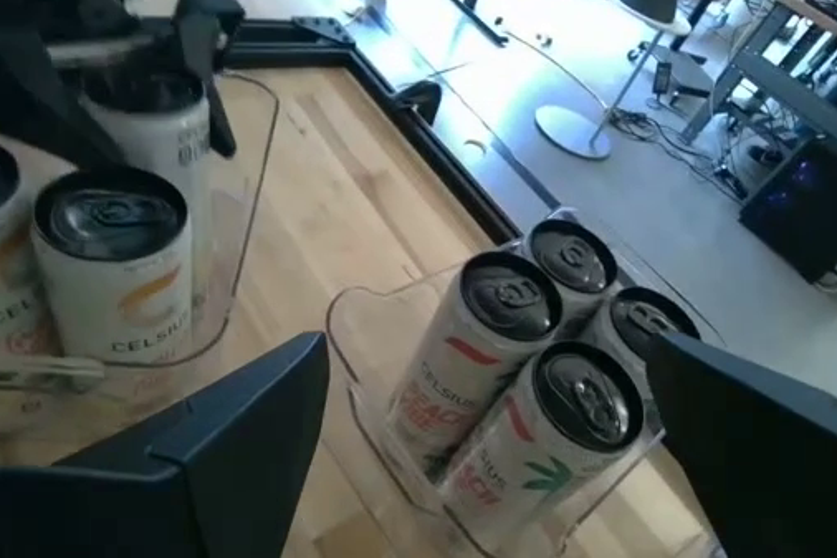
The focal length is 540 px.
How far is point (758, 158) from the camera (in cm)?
304.0
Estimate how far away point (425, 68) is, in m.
2.61
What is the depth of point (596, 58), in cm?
346.0
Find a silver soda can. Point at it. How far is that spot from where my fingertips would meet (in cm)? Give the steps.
Where the fingertips would meet: pixel (496, 352), depth ≈ 10.9 cm
Silver soda can: pixel (113, 244), depth ≈ 20.8 cm
Forward = object depth − fingertip depth = 20.8 − 10.9 = 9.9 cm
Right of the fingertips ≈ -14.0 cm
Down from the fingertips ≈ -2.5 cm
Distance = √(forward² + right² + down²) = √(9.9² + (-14.0)² + (-2.5)²) = 17.3 cm
